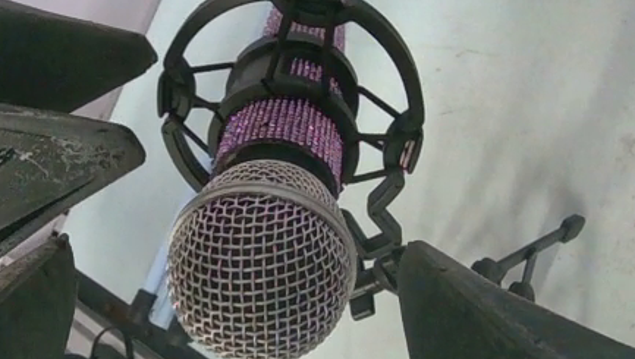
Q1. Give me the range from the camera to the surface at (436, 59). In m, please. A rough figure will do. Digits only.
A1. 0.51

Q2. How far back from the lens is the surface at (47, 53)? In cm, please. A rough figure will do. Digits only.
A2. 23

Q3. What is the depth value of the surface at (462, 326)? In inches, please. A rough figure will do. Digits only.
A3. 4

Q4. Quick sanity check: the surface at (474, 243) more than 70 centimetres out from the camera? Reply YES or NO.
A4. NO.

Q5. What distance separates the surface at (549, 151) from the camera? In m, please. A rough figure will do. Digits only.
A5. 0.45

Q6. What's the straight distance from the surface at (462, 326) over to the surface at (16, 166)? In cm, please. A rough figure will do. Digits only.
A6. 13

